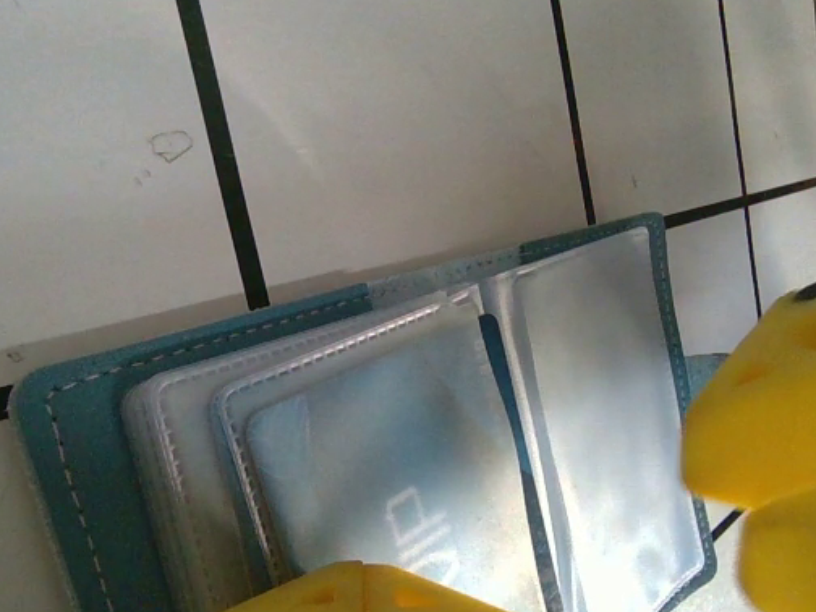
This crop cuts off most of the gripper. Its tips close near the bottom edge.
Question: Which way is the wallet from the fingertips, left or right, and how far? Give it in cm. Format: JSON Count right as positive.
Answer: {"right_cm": 1.9}

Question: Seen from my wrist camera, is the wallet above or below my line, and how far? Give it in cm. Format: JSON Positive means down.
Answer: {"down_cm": -1.4}

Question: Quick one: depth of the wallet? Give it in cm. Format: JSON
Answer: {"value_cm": 11.2}

